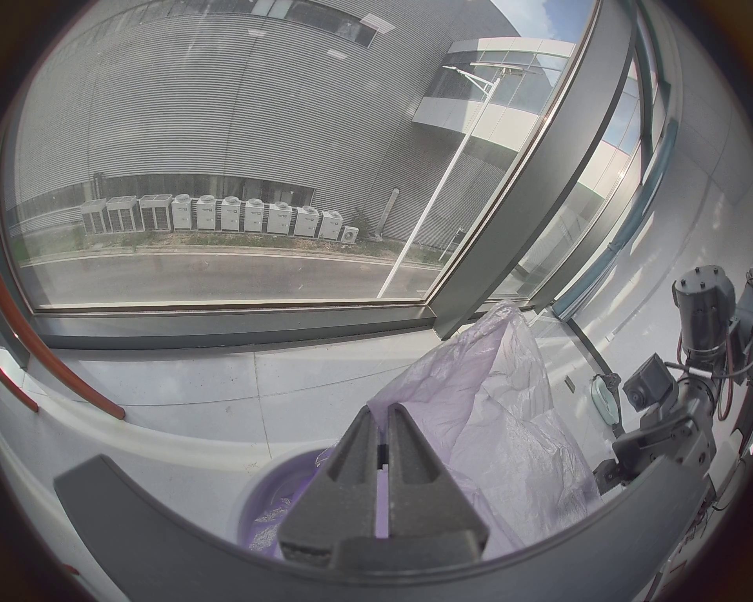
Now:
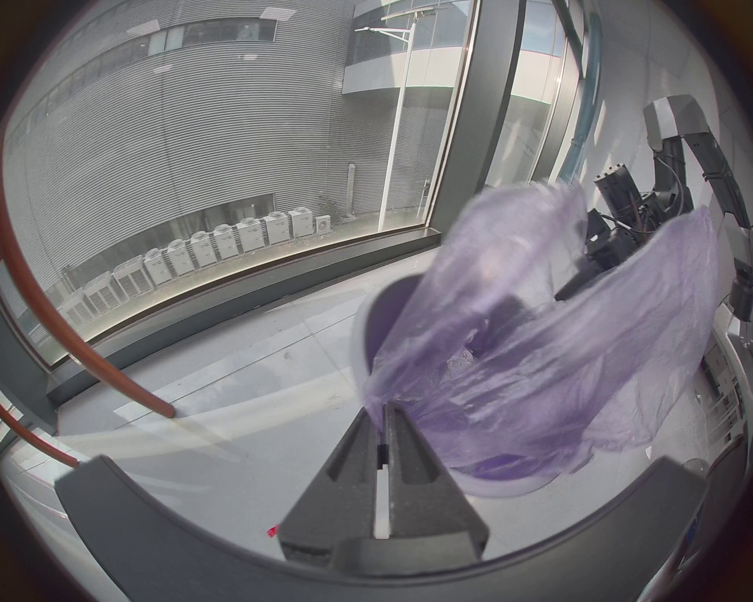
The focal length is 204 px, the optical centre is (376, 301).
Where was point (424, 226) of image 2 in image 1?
[423, 303]
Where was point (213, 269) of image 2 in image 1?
[191, 296]
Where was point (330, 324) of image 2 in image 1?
[279, 391]
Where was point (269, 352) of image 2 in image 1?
[215, 399]
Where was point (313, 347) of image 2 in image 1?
[254, 410]
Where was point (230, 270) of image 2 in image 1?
[207, 301]
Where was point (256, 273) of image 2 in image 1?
[231, 313]
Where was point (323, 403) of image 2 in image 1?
[243, 467]
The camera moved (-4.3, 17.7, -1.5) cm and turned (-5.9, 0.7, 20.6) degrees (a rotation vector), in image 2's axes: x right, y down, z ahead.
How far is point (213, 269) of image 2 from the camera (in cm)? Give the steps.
Same point in image 1: (191, 296)
Lens distortion: too large to triangulate
Depth by eye ~ 38.5 cm
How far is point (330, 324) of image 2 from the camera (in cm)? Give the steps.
Same point in image 1: (279, 391)
Lens distortion: too large to triangulate
Depth by eye ~ 44.9 cm
